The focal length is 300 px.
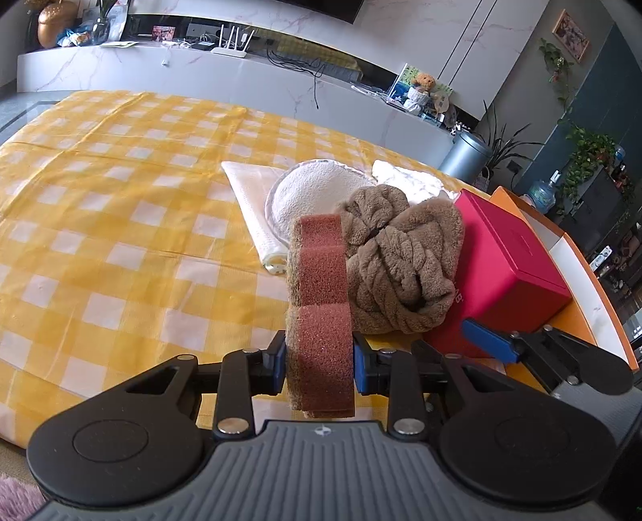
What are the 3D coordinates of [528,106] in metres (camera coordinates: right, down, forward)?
(1.644, -1.295, 1.720)

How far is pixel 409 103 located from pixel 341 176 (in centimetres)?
174.0

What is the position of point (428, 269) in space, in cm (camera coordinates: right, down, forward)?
(8.1, 0.1, 22.3)

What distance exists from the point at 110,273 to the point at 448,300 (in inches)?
10.70

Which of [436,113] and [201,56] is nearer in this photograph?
[201,56]

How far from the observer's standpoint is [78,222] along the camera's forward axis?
0.210 m

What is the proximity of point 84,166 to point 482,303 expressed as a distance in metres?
0.437

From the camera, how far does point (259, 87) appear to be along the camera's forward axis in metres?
1.417

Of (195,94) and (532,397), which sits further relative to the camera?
(195,94)

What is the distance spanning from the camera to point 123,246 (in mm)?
217

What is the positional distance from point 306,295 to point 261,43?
6.153 feet

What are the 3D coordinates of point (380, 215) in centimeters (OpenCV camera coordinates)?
(4.8, -4.3, 24.5)

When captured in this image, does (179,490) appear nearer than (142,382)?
Yes

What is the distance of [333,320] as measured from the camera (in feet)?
0.459

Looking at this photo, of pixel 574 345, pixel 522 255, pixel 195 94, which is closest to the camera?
pixel 574 345

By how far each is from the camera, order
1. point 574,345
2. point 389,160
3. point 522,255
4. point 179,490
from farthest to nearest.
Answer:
point 389,160 → point 522,255 → point 574,345 → point 179,490

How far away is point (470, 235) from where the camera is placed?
24.1 cm

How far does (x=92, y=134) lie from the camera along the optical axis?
11.72 inches

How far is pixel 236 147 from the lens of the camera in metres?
0.386

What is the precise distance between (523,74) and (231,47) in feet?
6.803

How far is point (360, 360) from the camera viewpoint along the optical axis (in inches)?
4.57

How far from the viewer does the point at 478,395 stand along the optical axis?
2.70 inches

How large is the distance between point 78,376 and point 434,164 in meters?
2.112
